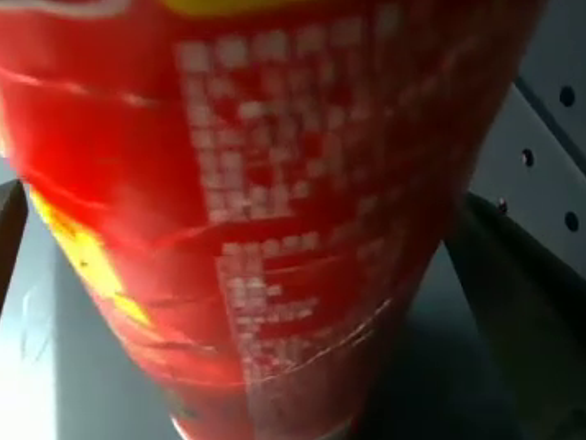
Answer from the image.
1. What distance separates the point at [125, 376] from the camera? Roughly is fine.
approx. 7 inches
2. Where along the depth axis is the point at [578, 362], counting from the camera? Roughly is fine.
approx. 3 inches
3. Estimate how far the point at [74, 337] lies from the point at [578, 362] in the physical scene. Roughly is fine.
approx. 7 inches
4. Who is nearer to the camera, the point at [517, 368] or the point at [151, 424]?
the point at [517, 368]
5. If you measured straight from the point at [517, 368] to the point at [125, 376] with a ruler, what would you get? Roughly is fine.
approx. 5 inches
6. Let me know the depth of the point at [557, 343]. Roughly is fine.
approx. 4 inches
